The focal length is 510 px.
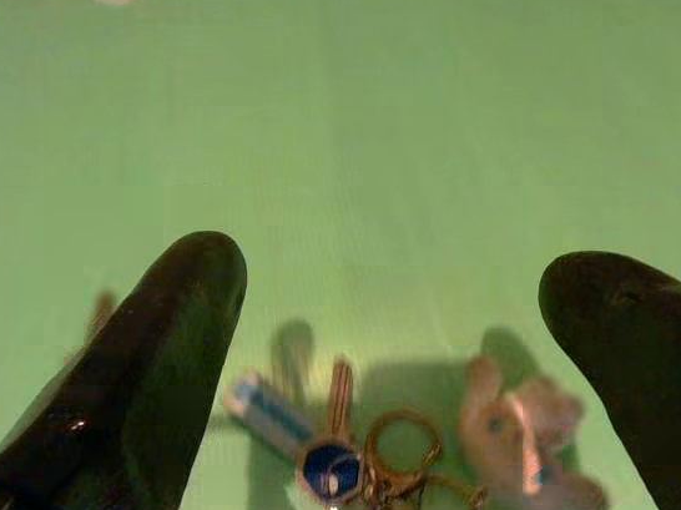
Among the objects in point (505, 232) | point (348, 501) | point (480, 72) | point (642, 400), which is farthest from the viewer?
point (480, 72)

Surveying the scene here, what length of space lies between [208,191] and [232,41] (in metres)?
0.100

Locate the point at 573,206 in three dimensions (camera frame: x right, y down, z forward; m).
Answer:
(0.087, -0.018, 0.185)

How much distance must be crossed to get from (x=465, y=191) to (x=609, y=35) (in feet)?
0.398

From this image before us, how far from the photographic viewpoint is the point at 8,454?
58 millimetres

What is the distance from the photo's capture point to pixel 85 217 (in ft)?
0.690

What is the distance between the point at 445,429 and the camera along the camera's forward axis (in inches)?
6.01

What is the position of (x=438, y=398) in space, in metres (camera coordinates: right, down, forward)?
(0.030, 0.044, 0.157)

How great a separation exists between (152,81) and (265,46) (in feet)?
0.192

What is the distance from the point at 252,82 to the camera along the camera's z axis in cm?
24.4

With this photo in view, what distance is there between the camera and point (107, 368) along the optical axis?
6.5cm

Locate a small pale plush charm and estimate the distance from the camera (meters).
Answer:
(505, 444), 0.138 meters

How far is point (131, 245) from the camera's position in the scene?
200 mm

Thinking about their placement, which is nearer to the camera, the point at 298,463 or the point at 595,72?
the point at 298,463

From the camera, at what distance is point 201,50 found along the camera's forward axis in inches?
10.31

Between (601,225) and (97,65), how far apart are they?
253 millimetres

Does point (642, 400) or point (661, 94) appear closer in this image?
point (642, 400)

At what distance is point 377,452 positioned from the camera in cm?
15.1
